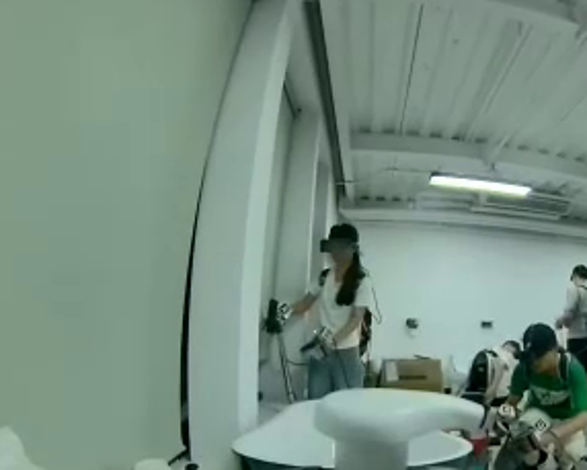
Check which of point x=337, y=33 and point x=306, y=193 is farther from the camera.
That's point x=306, y=193.
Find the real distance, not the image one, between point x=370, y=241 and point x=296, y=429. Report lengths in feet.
Best guess: 10.3 feet.
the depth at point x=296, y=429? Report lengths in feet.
Its depth is about 3.5 feet.
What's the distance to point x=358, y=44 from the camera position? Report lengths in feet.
6.8 feet from the camera.
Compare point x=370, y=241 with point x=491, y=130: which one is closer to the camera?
Point x=491, y=130, I think.
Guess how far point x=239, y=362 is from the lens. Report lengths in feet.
Maybe 3.3 feet.
